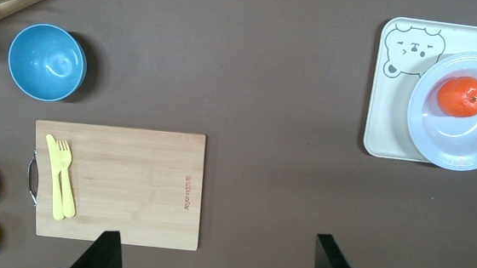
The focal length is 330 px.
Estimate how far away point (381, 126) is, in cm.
63.7
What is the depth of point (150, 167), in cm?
64.4
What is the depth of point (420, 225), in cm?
66.6
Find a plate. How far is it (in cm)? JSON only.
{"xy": [457, 154], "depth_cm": 64.0}
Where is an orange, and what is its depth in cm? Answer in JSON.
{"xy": [462, 97], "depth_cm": 56.7}
